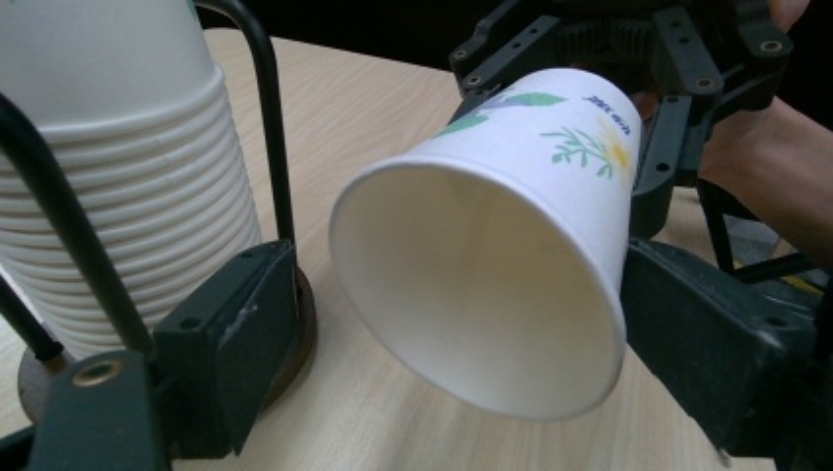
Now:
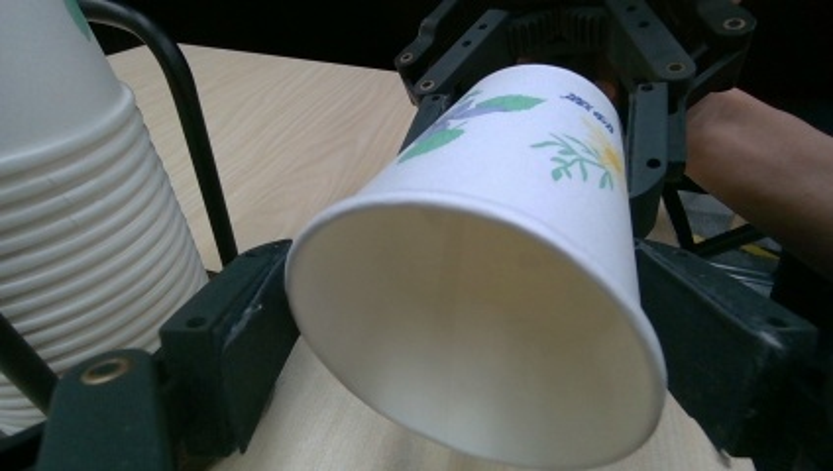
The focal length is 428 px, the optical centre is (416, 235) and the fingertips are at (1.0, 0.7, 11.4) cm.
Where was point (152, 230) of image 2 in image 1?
[226, 197]
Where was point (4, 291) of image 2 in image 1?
[107, 236]
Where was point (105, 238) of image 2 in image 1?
[188, 199]
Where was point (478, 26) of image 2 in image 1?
[530, 30]
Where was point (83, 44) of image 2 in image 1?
[190, 24]
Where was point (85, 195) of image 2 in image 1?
[181, 157]
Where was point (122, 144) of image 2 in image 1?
[212, 115]
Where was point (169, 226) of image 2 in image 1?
[240, 196]
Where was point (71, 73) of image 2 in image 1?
[180, 49]
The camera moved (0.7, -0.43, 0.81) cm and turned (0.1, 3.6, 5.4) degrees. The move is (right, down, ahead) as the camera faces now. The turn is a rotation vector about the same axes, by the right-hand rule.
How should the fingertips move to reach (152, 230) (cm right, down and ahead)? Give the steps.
In image 1: (226, 197)
Lens distortion: small
Without the rotation = (226, 197) rotated by (-0.1, -3.6, -5.4) degrees = (190, 216)
Parallax in x = 190 - 152 = 38 px
Pixels from centre = 190 - 416 = -226 px
Depth = (focal length * move right - pixels from centre * move ahead) / parallax = (428 * 0.7 - (-226) * 0.81) / 38 = (299.6 - (-183.06)) / 38 = 482.66 / 38 = 12.7 cm
Right of the camera = (x - centre x) * depth / focal length = (152 - 416) * 12.7 / 428 = -7.8 cm
Down from the camera = (y - centre y) * depth / focal length = (230 - 235) * 12.7 / 428 = -0.1 cm
Offset = (right, down, depth) - fingertips = (-7.8, -0.1, 12.7) - (1.0, 0.7, 11.4) = (-8.8, -0.8, 1.3) cm
Between the fingers? no
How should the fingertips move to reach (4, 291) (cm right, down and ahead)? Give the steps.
In image 1: (107, 236)
Lens distortion: small
Without the rotation = (107, 236) rotated by (-0.1, -3.6, -5.4) degrees = (66, 269)
Parallax in x = 66 - 4 = 62 px
Pixels from centre = 66 - 416 = -350 px
Depth = (focal length * move right - pixels from centre * move ahead) / parallax = (428 * 0.7 - (-350) * 0.81) / 62 = (299.6 - (-283.5)) / 62 = 583.1 / 62 = 9.4 cm
Right of the camera = (x - centre x) * depth / focal length = (4 - 416) * 9.4 / 428 = -9.0 cm
Down from the camera = (y - centre y) * depth / focal length = (291 - 235) * 9.4 / 428 = 1.2 cm
Offset = (right, down, depth) - fingertips = (-9.0, 1.2, 9.4) - (1.0, 0.7, 11.4) = (-10.0, 0.5, -2.0) cm
Between the fingers? no
